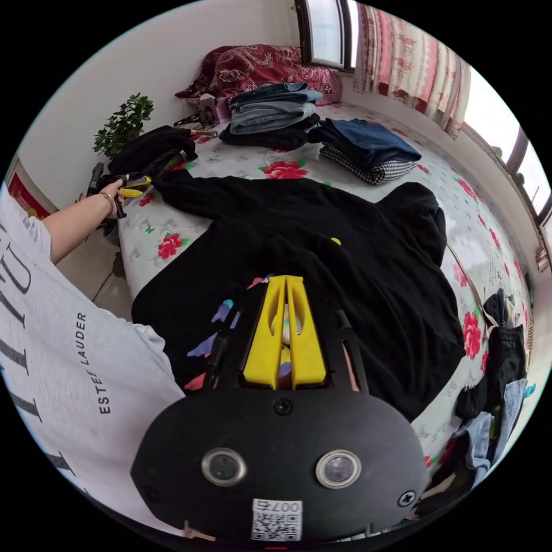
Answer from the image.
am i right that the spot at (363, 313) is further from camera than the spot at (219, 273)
no
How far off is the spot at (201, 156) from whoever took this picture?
653 mm
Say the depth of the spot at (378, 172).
444 mm
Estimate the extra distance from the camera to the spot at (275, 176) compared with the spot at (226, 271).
154 mm
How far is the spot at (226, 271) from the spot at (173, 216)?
349 mm
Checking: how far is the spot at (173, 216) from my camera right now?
494 mm
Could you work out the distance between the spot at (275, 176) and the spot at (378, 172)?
395 mm
